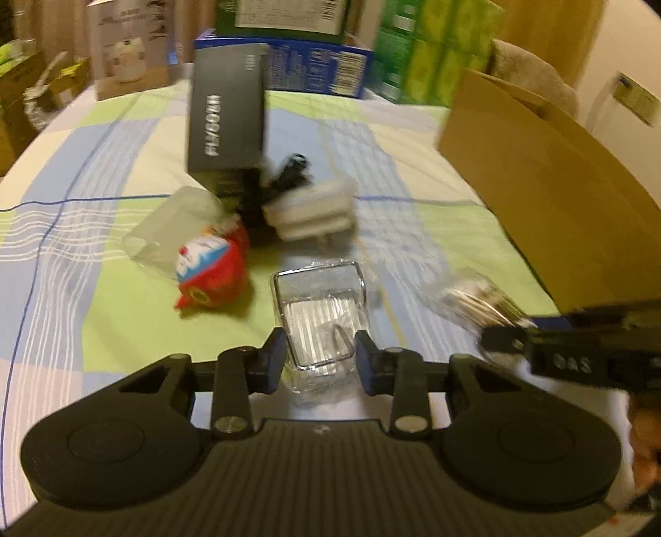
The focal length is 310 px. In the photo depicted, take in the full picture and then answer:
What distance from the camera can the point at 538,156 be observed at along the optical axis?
237 mm

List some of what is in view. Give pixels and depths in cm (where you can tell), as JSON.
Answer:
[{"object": "white charger", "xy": [310, 213], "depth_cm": 20.9}, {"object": "clear plastic packet", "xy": [320, 318]}, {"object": "black Flyco box", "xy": [225, 112], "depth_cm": 14.7}]

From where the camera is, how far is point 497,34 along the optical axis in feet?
1.655

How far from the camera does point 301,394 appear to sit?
0.165 meters

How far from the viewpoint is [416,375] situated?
0.083m

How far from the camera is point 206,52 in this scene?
140 millimetres

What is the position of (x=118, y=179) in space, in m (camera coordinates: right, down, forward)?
(-0.208, -0.084, 0.257)

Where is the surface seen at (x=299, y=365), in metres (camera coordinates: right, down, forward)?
(-0.012, 0.053, 0.152)

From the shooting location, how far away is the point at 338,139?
0.358m

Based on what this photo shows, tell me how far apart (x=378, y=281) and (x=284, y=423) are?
0.182m

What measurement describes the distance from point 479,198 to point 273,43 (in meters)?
0.366

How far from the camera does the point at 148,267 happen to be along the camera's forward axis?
204 millimetres

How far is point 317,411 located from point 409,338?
0.084 meters

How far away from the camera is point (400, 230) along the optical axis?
27.5cm

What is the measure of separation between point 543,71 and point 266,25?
0.712m

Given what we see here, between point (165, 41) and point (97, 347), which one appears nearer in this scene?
point (97, 347)

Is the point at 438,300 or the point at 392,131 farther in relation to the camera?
the point at 392,131

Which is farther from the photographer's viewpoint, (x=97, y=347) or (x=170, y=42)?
(x=170, y=42)
